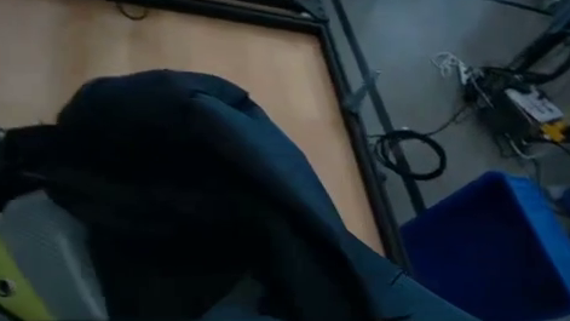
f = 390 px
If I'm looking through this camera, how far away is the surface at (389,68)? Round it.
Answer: 8 feet.
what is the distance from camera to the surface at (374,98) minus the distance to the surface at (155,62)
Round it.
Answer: 5 feet.
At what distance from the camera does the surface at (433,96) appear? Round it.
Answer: 8 feet.
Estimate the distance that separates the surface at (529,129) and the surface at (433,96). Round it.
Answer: 2 feet.
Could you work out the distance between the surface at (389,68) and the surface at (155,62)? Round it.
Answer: 7 feet.
